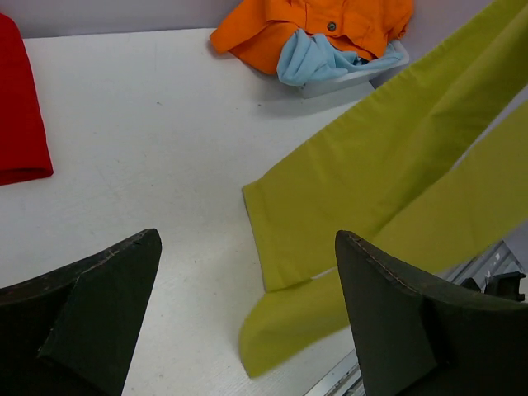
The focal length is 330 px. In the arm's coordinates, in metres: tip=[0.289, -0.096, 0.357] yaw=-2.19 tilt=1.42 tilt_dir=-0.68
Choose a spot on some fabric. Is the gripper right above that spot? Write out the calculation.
Fabric: at (25, 156)
Going straight down, the gripper lands at: (152, 332)
Offset right in the image: about -0.203 m
Offset up in the image: about 0.199 m
Image right, in the arm's axes = (cos(yaw), sin(yaw)) = (cos(-2.19), sin(-2.19)) = (-0.580, -0.814)
Image up, in the arm's axes = (-sin(yaw), cos(yaw)) = (0.814, -0.580)
Move = offset right * image right + offset up * image up = -0.203 * (-0.580, -0.814) + 0.199 * (0.814, -0.580) = (0.280, 0.050) m
New position = tip + move = (0.289, -0.096) + (0.280, 0.050) = (0.569, -0.046) m
Distance to move = sqrt(0.280^2 + 0.050^2) = 0.284 m
Lined up (within 0.02 m)? 0.284 >= 0.02, so no
